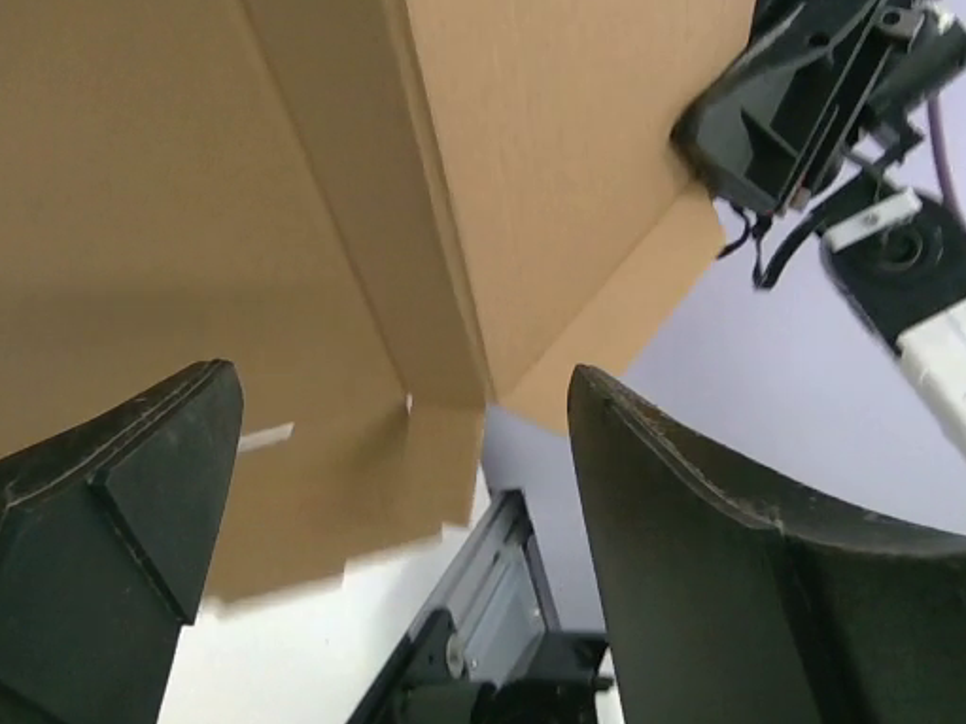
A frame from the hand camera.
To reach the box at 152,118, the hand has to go left.
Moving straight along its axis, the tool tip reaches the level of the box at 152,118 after 4.4cm.
